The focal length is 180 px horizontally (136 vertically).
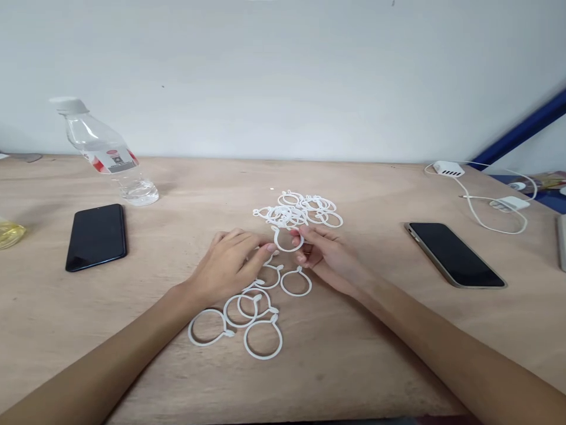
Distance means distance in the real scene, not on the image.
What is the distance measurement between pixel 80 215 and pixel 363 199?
2.169 ft

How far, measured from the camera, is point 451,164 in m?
0.603

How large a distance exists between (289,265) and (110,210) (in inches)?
16.92

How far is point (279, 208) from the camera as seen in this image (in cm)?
35.2

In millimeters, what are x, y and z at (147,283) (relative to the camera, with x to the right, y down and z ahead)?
(-191, 133, 237)

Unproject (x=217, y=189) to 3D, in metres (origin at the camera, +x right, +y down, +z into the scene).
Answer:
(-0.155, -0.071, 0.414)

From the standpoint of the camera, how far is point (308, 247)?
0.273 metres

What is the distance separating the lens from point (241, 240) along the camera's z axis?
9.29 inches

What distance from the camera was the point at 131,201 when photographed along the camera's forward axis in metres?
0.343

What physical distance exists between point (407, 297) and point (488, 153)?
741mm

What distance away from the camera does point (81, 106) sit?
20.3 centimetres

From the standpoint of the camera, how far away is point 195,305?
0.632ft

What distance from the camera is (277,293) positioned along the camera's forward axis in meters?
0.253

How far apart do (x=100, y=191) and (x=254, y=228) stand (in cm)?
38.5

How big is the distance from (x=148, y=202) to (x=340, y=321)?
16.75 inches

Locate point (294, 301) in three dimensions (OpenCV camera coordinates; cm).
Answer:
(1.4, 15.8, 24.9)

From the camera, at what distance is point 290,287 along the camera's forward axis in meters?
0.262

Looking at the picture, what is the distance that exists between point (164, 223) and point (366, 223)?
0.393 metres
